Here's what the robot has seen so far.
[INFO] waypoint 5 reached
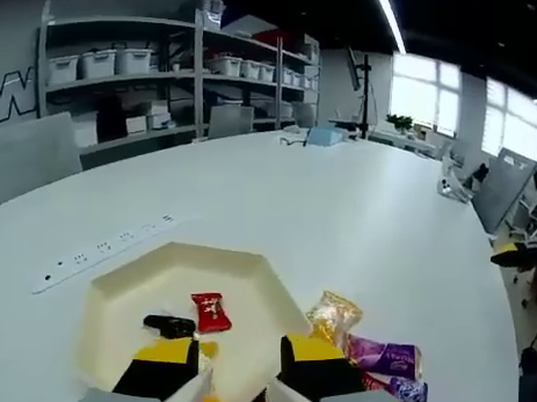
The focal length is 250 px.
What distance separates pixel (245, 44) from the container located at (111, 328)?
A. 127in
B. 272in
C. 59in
A.
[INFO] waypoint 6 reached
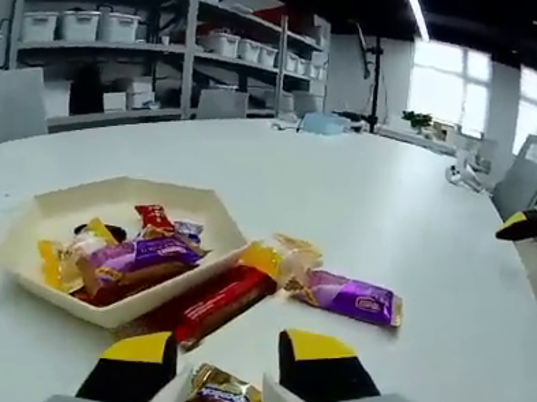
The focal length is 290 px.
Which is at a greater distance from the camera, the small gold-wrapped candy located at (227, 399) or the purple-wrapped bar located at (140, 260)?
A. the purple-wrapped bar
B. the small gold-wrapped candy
A.
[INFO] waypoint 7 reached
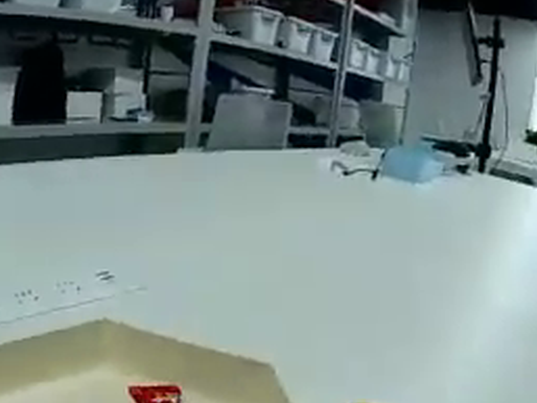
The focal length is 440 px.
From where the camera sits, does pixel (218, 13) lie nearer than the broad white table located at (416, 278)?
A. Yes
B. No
B.
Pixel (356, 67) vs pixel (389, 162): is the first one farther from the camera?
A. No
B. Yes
B.
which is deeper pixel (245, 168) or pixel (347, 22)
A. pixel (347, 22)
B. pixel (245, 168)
A.
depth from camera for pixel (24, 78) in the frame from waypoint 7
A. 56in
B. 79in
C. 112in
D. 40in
B.
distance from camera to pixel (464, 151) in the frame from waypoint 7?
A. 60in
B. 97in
A.
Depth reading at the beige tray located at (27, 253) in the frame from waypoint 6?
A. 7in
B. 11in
A.
